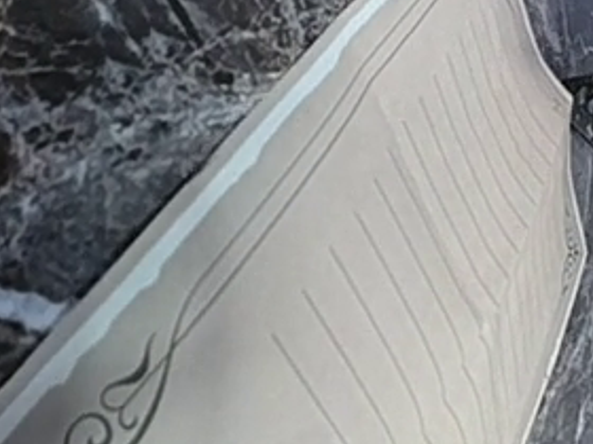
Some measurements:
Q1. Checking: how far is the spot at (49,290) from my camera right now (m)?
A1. 0.101 m

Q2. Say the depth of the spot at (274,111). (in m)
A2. 0.142 m

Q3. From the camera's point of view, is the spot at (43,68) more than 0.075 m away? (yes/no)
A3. Yes

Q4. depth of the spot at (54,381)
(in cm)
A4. 10.1 cm

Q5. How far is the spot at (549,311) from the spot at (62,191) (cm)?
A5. 22.7 cm

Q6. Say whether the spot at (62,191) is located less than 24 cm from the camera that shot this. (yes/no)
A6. Yes

